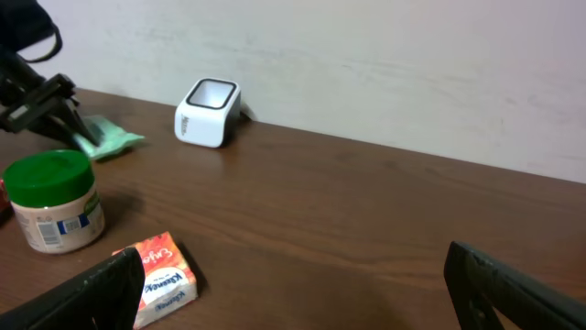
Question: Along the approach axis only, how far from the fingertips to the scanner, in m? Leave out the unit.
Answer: 0.405

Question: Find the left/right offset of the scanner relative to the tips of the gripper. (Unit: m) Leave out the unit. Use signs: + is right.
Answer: -0.137

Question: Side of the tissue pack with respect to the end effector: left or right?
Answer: left

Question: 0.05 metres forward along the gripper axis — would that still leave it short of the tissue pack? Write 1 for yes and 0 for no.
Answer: 1

